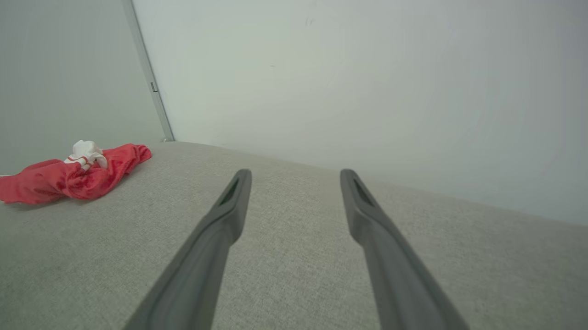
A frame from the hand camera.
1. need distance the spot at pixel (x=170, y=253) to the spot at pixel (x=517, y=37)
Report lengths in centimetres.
56.8 cm
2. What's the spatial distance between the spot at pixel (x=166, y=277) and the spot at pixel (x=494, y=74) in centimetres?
51.4 cm
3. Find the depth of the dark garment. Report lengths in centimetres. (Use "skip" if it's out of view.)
skip
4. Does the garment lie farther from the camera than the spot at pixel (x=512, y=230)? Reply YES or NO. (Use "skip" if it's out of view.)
YES
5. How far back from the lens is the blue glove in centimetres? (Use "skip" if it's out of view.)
skip
